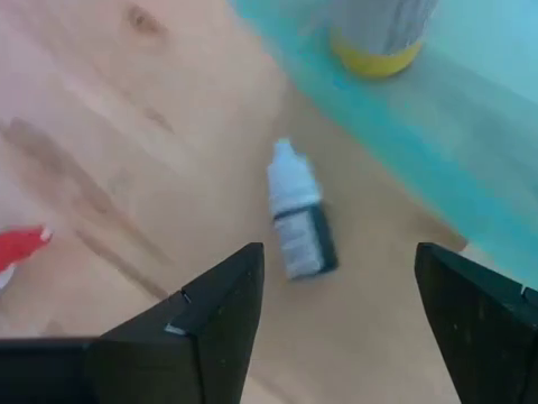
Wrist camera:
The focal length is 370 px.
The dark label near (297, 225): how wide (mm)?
about 13 millimeters
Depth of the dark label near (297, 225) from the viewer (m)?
about 0.121 meters
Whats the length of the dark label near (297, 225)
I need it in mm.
about 21 millimeters
